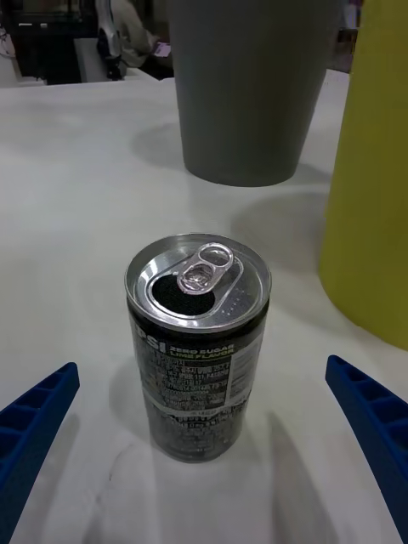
how far the spot at pixel (389, 308) from the spot at pixel (161, 100)
Answer in cm. Just the number.
68.7

Looking at this photo, would you say the spot at pixel (90, 348) is nearer to the camera than the spot at pixel (118, 452)? (yes/no)
No

The can near (198, 340) or the spot at pixel (37, 88), farther from camera?
spot at pixel (37, 88)

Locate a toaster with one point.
No toaster visible

